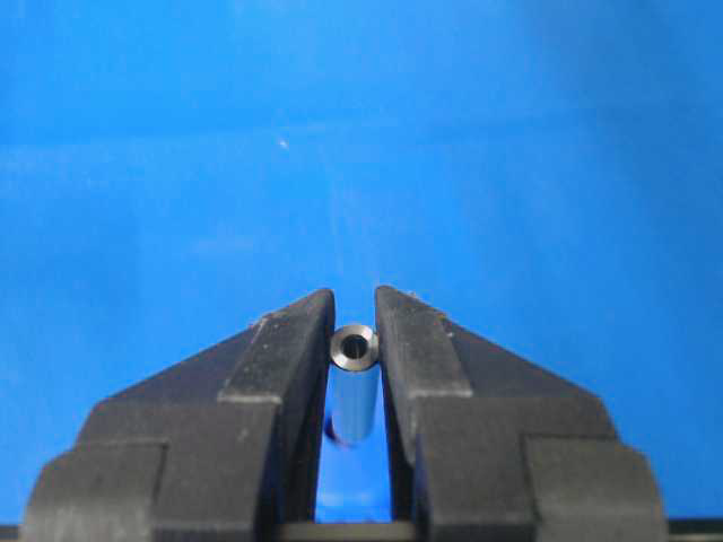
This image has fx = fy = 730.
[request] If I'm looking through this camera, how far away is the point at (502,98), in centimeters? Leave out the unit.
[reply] 38.1
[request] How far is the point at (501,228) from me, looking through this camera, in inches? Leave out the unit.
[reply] 13.2
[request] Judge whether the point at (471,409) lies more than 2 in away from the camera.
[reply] yes
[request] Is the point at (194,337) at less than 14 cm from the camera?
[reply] no
